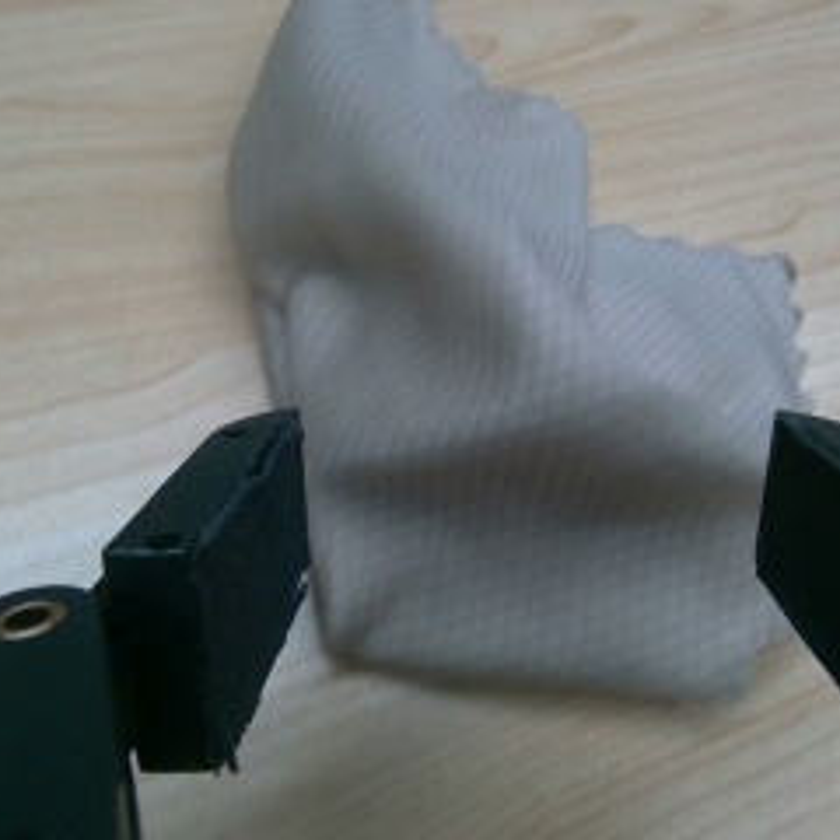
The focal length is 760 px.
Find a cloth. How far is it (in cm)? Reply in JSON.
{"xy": [509, 439], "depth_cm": 12.3}
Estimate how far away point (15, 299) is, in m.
0.162
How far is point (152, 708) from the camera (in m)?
0.068
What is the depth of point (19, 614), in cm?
6.5
